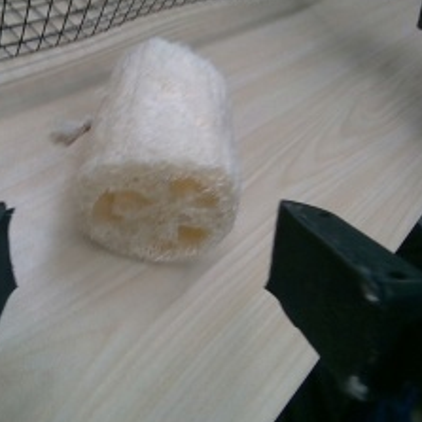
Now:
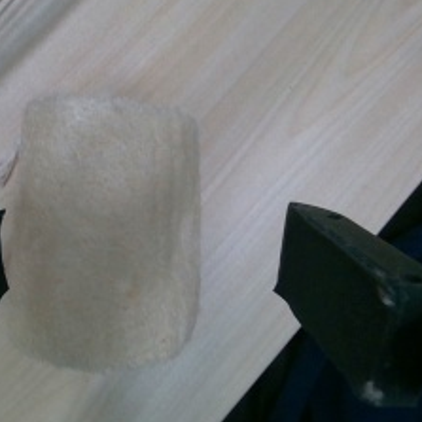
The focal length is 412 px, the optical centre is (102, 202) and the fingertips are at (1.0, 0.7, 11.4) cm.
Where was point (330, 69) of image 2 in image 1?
[304, 152]
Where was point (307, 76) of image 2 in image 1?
[289, 152]
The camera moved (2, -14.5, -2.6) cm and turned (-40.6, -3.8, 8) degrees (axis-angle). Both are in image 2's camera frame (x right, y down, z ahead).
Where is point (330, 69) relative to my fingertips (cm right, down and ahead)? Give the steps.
In image 1: (304, 152)
Lens distortion: small
Without the rotation = (304, 152) rotated by (40.6, 3.8, -8) degrees = (417, -321)
Parallax in y = -321 - 69 = -390 px
Pixels from centre = -321 - 202 = -523 px
Depth = (focal length * move down - pixels from centre * move ahead) / parallax = (412 * (-14.5) - (-523) * (-2.6)) / (-390) = (-5974 - 1359.8) / (-390) = -7333.8 / (-390) = 18.8 cm
Right of the camera ~ 10.5 cm
Down from the camera ~ -6.2 cm
From the fingertips = (right, down, depth) - fingertips = (10.5, -6.2, 18.8) - (1.0, 0.7, 11.4) = (9.5, -6.9, 7.4) cm
Between the fingers? no
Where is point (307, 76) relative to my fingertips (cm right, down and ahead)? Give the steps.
In image 1: (289, 152)
Lens distortion: small
Without the rotation = (289, 152) rotated by (40.6, 3.8, -8) degrees = (392, -315)
Parallax in y = -315 - 76 = -391 px
Pixels from centre = -315 - 202 = -517 px
Depth = (focal length * move down - pixels from centre * move ahead) / parallax = (412 * (-14.5) - (-517) * (-2.6)) / (-391) = (-5974 - 1344.2) / (-391) = -7318.2 / (-391) = 18.7 cm
Right of the camera = (x - centre x) * depth / focal length = (307 - 102) * 18.7 / 412 = 9.3 cm
Down from the camera = (y - centre y) * depth / focal length = (76 - 202) * 18.7 / 412 = -5.7 cm
From the fingertips = (right, down, depth) - fingertips = (9.3, -5.7, 18.7) - (1.0, 0.7, 11.4) = (8.3, -6.4, 7.3) cm
Between the fingers? no
